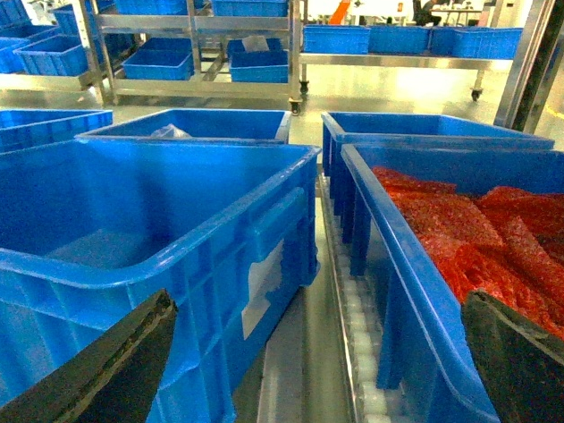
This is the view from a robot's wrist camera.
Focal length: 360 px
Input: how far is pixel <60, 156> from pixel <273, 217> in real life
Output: ~0.447 m
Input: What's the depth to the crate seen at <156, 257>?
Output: 0.183 m.
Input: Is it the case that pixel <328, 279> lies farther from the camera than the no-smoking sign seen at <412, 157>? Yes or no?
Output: I don't see a no-smoking sign.
